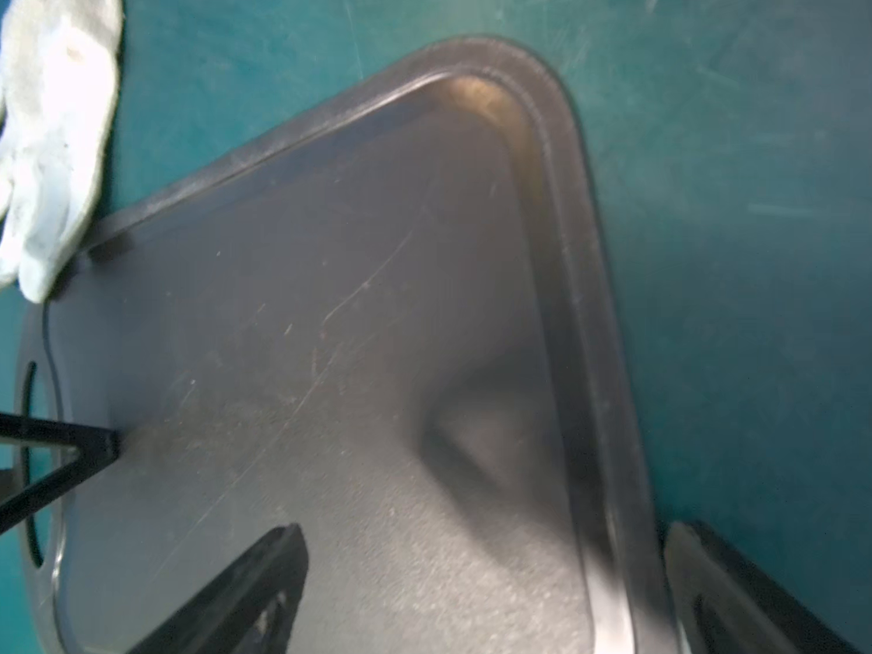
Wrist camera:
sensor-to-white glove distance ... 18.6 centimeters.
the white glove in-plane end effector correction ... 20.5 centimeters left / 10.8 centimeters up.
